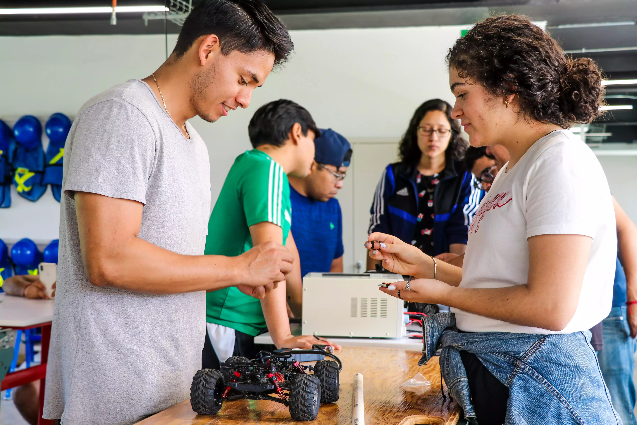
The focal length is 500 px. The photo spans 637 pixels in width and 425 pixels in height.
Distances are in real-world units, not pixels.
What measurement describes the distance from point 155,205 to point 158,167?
8cm

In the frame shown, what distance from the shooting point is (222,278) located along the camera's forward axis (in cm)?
101

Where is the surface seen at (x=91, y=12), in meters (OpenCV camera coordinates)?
(-2.03, -1.79, 4.44)

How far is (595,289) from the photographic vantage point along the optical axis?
3.09ft

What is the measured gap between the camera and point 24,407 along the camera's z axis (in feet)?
9.24

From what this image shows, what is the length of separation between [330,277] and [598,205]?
1.12 m

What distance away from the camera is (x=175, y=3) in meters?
3.09

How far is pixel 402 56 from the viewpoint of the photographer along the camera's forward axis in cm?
435

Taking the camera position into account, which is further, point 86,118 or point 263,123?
point 263,123

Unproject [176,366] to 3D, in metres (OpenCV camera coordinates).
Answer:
(-0.30, 0.33, 1.06)

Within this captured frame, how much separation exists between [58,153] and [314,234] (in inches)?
124

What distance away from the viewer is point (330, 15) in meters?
4.25

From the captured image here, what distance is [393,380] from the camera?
47.5 inches

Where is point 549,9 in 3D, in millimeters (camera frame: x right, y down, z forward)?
(2040, -1784, 4367)

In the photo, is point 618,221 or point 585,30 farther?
point 585,30

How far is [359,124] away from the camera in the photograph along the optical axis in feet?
14.6

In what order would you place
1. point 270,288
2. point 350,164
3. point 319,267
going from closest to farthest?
point 270,288
point 319,267
point 350,164

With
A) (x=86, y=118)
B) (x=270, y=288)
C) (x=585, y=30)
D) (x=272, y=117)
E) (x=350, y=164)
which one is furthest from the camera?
(x=585, y=30)

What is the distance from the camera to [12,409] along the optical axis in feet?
11.3

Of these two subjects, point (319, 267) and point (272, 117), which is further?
point (319, 267)

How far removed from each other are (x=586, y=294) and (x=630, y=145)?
426 centimetres

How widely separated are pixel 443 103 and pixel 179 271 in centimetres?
218

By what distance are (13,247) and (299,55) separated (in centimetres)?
297
